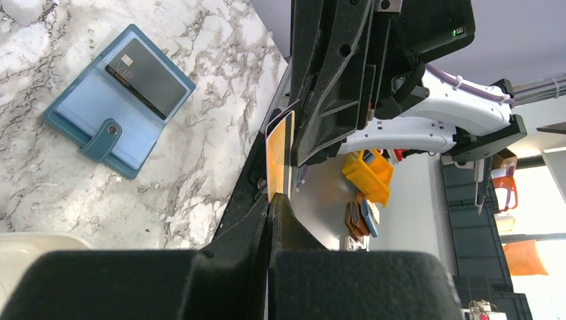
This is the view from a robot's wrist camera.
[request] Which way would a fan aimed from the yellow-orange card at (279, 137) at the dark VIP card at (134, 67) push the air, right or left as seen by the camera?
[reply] left
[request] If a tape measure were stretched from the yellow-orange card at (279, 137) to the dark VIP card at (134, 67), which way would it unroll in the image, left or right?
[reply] left
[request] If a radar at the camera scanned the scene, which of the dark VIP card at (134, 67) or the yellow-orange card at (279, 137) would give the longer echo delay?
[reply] the dark VIP card
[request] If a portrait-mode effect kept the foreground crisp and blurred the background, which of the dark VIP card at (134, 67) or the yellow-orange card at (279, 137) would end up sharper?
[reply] the yellow-orange card
